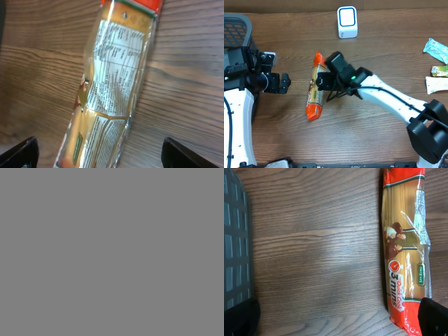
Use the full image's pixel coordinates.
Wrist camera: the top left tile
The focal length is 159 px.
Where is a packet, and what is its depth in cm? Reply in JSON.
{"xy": [110, 98], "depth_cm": 15.0}
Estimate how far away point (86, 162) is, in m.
0.155
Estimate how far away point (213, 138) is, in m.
0.152
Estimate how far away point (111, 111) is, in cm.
15.2
